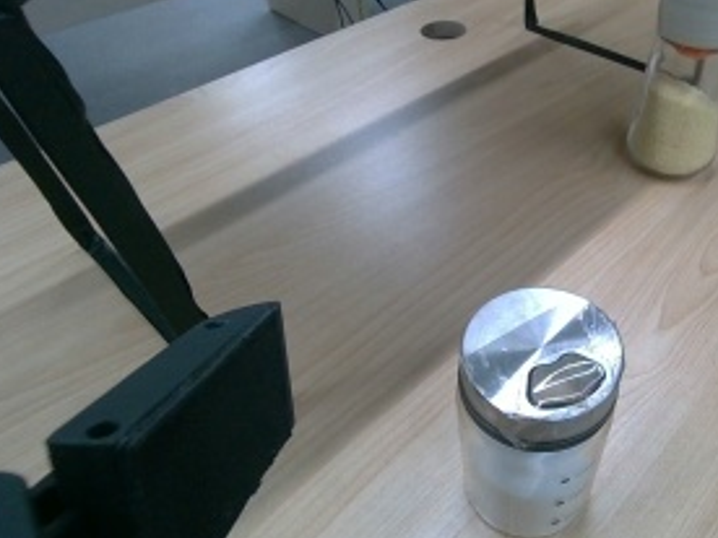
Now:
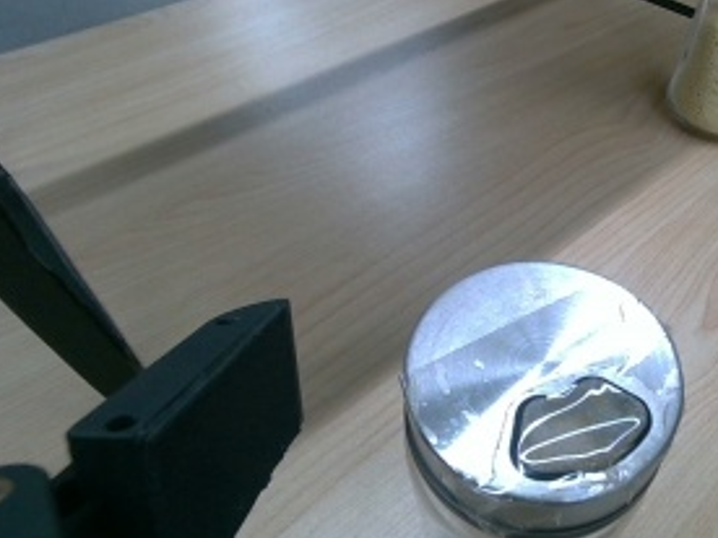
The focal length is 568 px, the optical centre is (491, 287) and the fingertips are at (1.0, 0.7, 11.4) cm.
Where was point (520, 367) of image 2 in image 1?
[529, 349]
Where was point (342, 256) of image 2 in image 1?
[379, 288]
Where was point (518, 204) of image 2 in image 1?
[513, 239]
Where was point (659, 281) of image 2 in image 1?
[625, 295]
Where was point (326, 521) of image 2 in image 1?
[391, 482]
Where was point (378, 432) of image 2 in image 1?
[422, 418]
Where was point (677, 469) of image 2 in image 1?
[642, 429]
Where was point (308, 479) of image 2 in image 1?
[374, 454]
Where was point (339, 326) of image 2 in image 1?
[384, 342]
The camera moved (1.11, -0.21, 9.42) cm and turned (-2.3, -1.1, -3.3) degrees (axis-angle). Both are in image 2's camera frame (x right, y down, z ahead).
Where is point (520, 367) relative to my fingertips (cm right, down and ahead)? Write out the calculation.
In image 1: (529, 349)
Lens distortion: small
Without the rotation = (529, 349) rotated by (2.3, 1.1, 3.3) degrees = (537, 328)
Disparity in y = 328 - 367 = -39 px
Pixels from centre = 328 - 287 = 41 px
Depth = (focal length × move down - pixels from centre × move ahead) / disparity = (568 × (-0.21) - 41 × 9.42) / (-39) = (-119.28 - 386.22) / (-39) = -505.5 / (-39) = 13.0 cm
Right of the camera = (x - centre x) × depth / focal length = (520 - 491) × 13.0 / 568 = 0.7 cm
Down from the camera = (y - centre y) × depth / focal length = (367 - 287) × 13.0 / 568 = 1.8 cm
From the fingertips = (right, down, depth) - fingertips = (0.7, 1.8, 13.0) - (1.0, 0.7, 11.4) = (-0.3, 1.1, 1.6) cm
If I closed now, would that point be between the fingertips? maybe
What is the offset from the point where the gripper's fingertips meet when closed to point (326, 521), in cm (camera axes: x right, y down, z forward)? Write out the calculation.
In image 1: (391, 482)
Lens distortion: small
Without the rotation = (391, 482) rotated by (2.3, 1.1, 3.3) degrees = (393, 451)
Disparity in y = 451 - 521 = -70 px
Pixels from centre = 451 - 287 = 164 px
Depth = (focal length × move down - pixels from centre × move ahead) / disparity = (568 × (-0.21) - 164 × 9.42) / (-70) = (-119.28 - 1544.88) / (-70) = -1664.16 / (-70) = 23.8 cm
Right of the camera = (x - centre x) × depth / focal length = (326 - 491) × 23.8 / 568 = -6.9 cm
Down from the camera = (y - centre y) × depth / focal length = (521 - 287) × 23.8 / 568 = 9.8 cm
From the fingertips = (right, down, depth) - fingertips = (-6.9, 9.8, 23.8) - (1.0, 0.7, 11.4) = (-7.9, 9.1, 12.4) cm
If I closed now, would that point be between the fingertips? no
